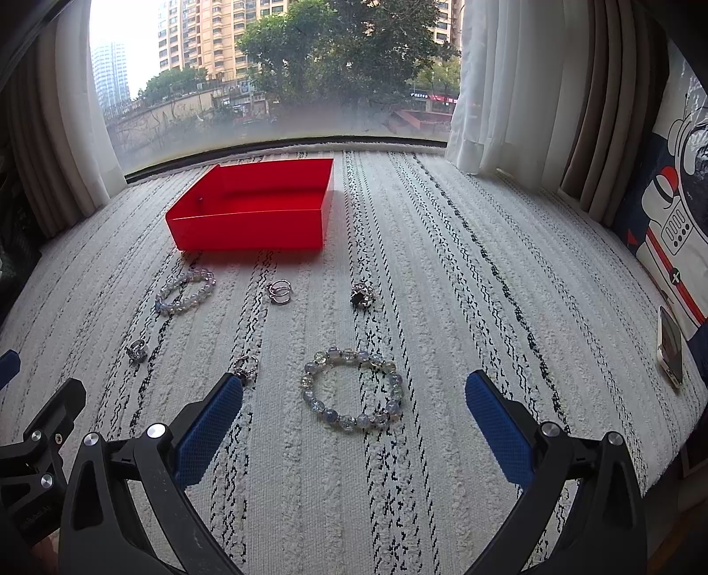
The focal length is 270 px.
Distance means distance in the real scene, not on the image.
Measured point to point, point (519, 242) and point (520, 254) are 1.4in apart.
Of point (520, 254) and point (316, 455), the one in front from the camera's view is point (316, 455).
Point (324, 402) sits 7.4in from the camera.
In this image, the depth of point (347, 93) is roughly 20.4in.
